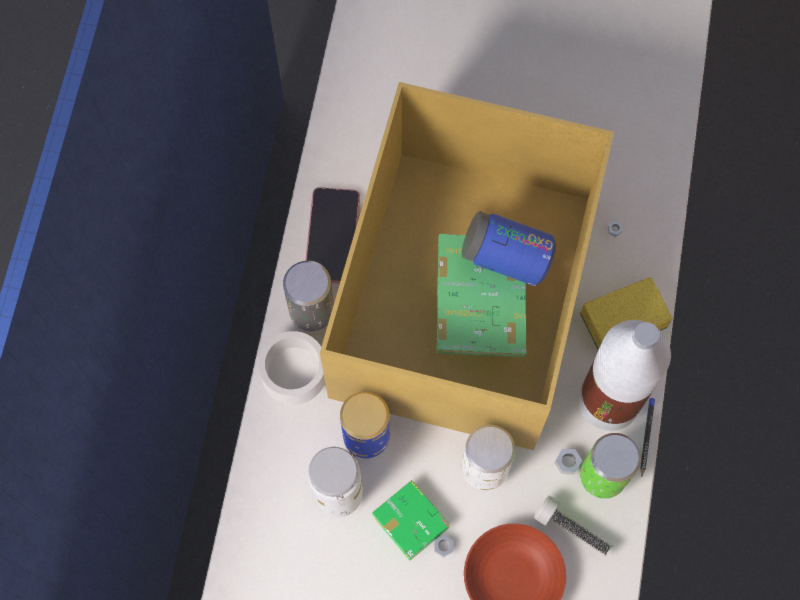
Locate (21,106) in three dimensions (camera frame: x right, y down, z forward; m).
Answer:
(-0.819, -0.419, 2.971)

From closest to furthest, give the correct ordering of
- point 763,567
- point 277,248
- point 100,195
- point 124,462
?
point 100,195 → point 124,462 → point 763,567 → point 277,248

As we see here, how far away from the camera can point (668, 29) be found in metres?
2.152

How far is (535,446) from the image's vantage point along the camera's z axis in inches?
76.08

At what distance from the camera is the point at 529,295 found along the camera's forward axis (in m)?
2.003

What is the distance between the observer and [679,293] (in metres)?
2.832

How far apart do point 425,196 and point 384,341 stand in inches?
9.26

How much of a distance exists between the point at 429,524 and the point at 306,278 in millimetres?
375

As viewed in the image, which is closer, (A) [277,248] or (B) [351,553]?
(B) [351,553]

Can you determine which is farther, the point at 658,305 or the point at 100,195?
the point at 658,305

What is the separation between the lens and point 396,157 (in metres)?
2.018

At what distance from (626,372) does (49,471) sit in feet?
2.394

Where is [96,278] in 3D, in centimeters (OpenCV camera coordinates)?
(-39.2, -2.8, 177.5)

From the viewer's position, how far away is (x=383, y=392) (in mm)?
1847

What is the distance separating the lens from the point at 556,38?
7.043ft

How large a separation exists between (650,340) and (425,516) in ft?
1.384

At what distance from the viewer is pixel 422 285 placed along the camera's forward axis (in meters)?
2.008
